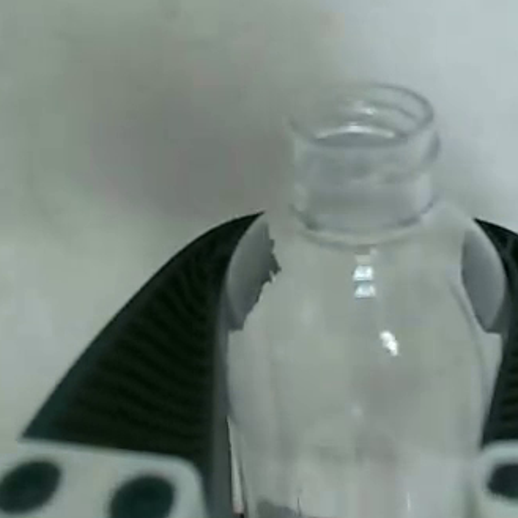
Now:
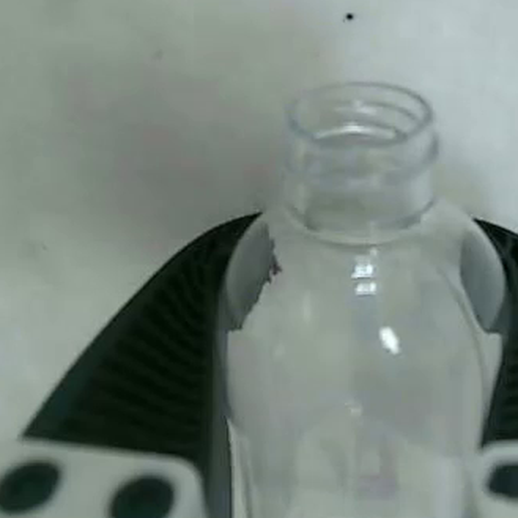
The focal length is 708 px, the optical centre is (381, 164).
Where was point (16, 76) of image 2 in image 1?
[25, 40]
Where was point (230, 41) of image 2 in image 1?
[237, 4]
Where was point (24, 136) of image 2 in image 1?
[34, 100]
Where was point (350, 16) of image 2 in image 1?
out of view
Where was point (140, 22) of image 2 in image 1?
out of view
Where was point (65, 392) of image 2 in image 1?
on the gripper
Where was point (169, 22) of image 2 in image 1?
out of view
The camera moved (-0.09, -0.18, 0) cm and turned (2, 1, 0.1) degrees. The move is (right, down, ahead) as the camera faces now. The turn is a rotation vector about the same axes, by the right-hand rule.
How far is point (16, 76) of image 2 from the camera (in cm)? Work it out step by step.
Match in image 1: (25, 40)
Lens distortion: small
Corrected for the turn = (25, 40) rotated by (-2, -1, -0.1) degrees = (11, 65)
Disparity in y = 65 - 76 = -11 px
Pixels from centre = 65 - 164 = -99 px
Depth = (focal length * move down - pixels from centre * move ahead) / disparity = (708 * (-0.18) - (-99) * 0) / (-11) = (-127.44 - 0) / (-11) = -127.44 / (-11) = 11.6 cm
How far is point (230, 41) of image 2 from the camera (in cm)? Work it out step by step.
Match in image 1: (237, 4)
Lens distortion: small
Corrected for the turn = (237, 4) rotated by (-2, -1, -0.1) degrees = (225, 30)
Disparity in y = 30 - 41 = -11 px
Pixels from centre = 30 - 164 = -134 px
Depth = (focal length * move down - pixels from centre * move ahead) / disparity = (708 * (-0.18) - (-134) * 0) / (-11) = (-127.44 - 0) / (-11) = -127.44 / (-11) = 11.6 cm
